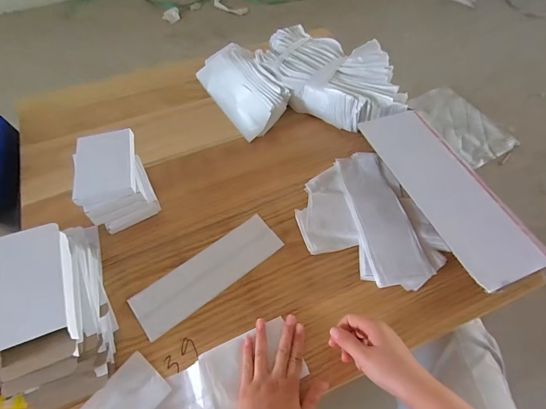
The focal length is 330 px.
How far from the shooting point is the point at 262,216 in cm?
59.4

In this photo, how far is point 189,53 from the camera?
160.9cm

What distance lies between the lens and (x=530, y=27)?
1.64 metres

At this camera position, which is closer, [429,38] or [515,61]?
[515,61]

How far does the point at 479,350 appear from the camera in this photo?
1.684ft

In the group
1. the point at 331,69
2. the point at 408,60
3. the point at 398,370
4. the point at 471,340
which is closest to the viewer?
the point at 398,370

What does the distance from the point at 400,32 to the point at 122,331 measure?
2253 millimetres

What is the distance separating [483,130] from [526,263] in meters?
1.10

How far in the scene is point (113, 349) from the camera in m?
0.47

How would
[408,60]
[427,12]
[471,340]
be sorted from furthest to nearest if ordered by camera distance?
[408,60], [427,12], [471,340]

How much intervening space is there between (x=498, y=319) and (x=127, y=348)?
0.99 metres

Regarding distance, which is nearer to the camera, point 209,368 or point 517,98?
point 209,368

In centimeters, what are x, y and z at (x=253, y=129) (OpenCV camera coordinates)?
(-3.9, -15.5, 68.2)

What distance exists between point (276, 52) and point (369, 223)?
0.42m

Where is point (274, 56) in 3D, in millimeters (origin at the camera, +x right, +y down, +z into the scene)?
(2, -316, 706)

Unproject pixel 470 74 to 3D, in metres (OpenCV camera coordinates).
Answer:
(1.156, -0.763, 1.941)

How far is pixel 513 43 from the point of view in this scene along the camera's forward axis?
5.554ft

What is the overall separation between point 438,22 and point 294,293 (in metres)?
2.04

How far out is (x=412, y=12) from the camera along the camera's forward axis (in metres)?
1.95

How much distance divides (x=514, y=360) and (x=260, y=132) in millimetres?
920

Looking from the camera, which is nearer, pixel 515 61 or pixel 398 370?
pixel 398 370

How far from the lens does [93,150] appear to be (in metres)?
0.51

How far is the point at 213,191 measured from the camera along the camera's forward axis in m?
0.61
